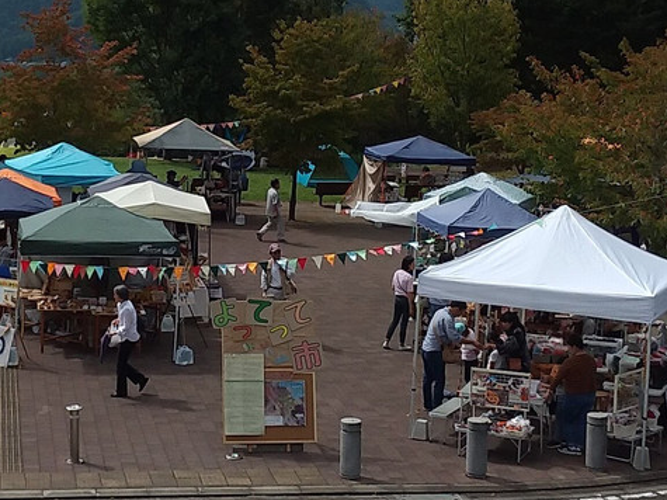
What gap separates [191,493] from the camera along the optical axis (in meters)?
14.4

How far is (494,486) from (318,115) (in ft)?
73.4

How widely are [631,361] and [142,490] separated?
23.5 feet

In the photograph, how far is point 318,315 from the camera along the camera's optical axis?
24.3 metres

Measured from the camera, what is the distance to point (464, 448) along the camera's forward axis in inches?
654

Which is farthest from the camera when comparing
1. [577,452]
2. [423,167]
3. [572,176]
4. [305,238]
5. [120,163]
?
[120,163]

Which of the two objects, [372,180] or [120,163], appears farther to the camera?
[120,163]

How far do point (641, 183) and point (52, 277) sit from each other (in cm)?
1023

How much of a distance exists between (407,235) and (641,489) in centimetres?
1873

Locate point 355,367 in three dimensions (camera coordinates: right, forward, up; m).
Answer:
(0.33, 20.59, -1.83)

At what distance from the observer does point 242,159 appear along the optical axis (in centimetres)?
3784

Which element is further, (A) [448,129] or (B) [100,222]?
(A) [448,129]

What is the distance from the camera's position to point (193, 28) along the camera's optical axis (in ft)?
175

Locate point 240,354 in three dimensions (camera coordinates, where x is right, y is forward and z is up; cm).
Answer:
(-114, 1586, -128)

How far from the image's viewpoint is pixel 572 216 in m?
17.8

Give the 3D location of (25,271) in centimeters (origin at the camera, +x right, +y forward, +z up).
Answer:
(-538, 2231, -39)

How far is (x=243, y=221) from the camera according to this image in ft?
117

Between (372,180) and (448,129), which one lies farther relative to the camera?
(448,129)

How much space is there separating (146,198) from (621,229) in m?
9.57

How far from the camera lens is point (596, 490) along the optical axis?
1551 centimetres

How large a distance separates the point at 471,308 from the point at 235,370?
25.2ft

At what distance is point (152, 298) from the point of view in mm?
21238

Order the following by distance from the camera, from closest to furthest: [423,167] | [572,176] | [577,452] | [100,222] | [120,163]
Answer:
[577,452], [100,222], [572,176], [423,167], [120,163]
